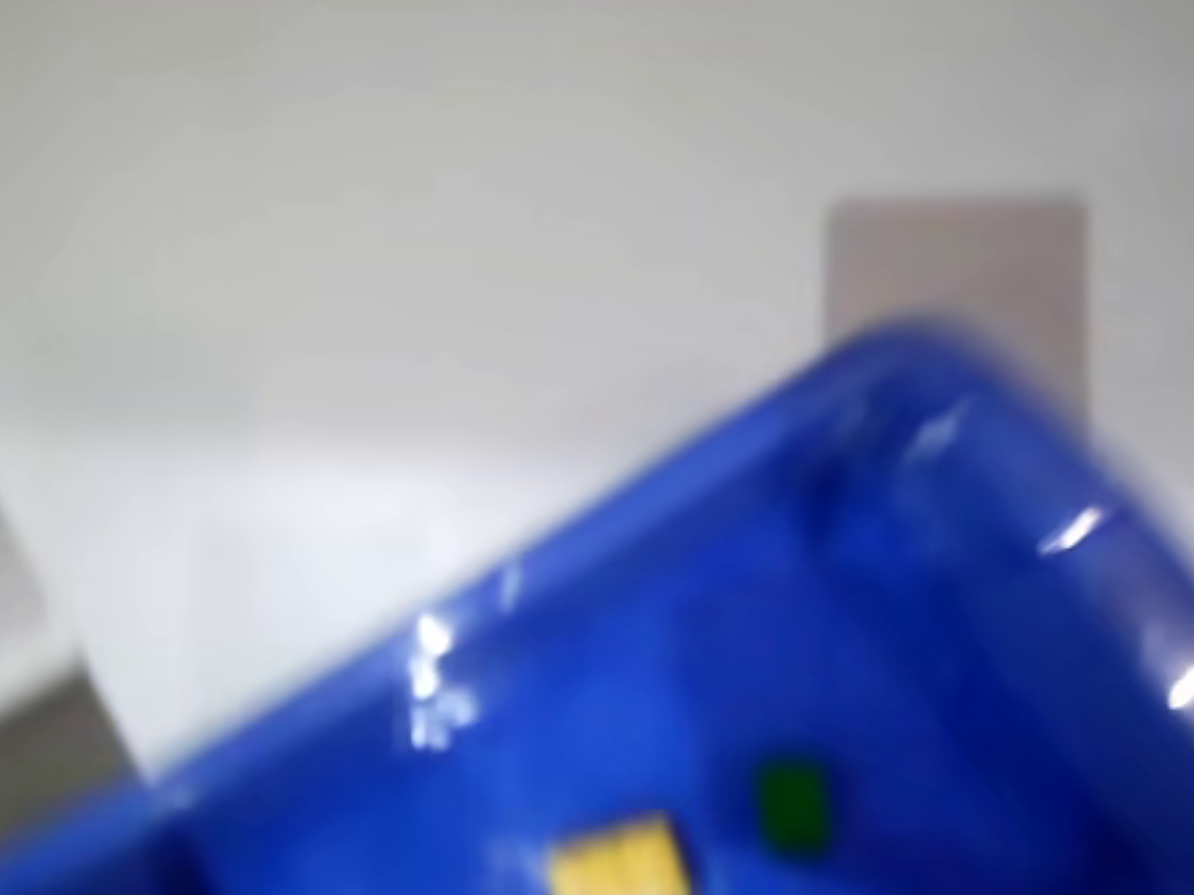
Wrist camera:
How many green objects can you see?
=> There is one green object.
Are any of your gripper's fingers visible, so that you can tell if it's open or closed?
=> No, none are visible
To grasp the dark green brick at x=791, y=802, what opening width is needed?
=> 1.4 centimetres
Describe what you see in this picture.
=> A blurry view shows a shiny blue tray or bin holding a yellow object and a small dark green one, with a white surface and a pinkish-grey rectangle behind it.
